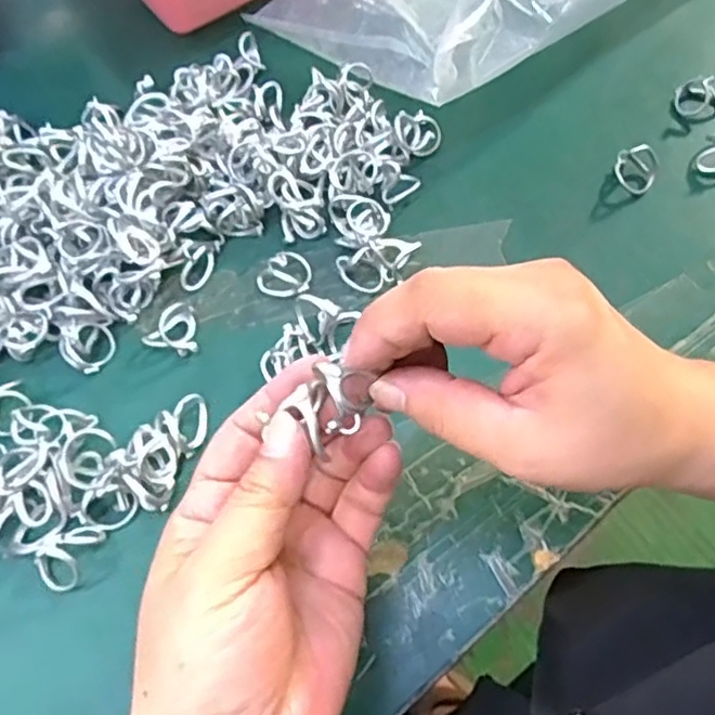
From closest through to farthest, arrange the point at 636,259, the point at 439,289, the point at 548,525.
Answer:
the point at 439,289
the point at 548,525
the point at 636,259

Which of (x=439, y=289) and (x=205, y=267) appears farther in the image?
(x=205, y=267)

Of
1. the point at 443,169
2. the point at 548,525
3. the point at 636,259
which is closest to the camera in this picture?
the point at 548,525

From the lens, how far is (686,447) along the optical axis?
0.685 feet

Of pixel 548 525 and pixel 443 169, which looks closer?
pixel 548 525

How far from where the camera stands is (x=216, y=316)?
1.234 feet

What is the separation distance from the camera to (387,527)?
0.31 meters

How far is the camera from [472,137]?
1.351 ft

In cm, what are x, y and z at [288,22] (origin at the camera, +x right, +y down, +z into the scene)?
(-4.5, -22.0, 43.7)

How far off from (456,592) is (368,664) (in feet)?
0.15

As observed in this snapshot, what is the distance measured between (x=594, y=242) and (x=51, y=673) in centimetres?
32.1

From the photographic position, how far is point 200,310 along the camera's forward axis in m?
0.38

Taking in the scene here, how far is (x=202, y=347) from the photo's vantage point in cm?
36.9

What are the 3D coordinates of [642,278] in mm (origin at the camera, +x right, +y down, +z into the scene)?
(154, -42, 354)

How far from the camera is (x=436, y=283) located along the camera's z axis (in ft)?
0.66

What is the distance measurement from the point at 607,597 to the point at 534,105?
0.29 metres

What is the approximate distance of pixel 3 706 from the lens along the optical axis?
0.31 metres

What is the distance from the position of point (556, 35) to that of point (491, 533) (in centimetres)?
27.9

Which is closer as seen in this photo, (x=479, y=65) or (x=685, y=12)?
(x=479, y=65)

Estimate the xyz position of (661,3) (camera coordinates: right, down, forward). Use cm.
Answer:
(21.2, -24.7, 43.8)

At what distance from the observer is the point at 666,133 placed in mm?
389

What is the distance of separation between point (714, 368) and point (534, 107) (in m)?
0.24

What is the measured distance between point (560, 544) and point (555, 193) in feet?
0.65
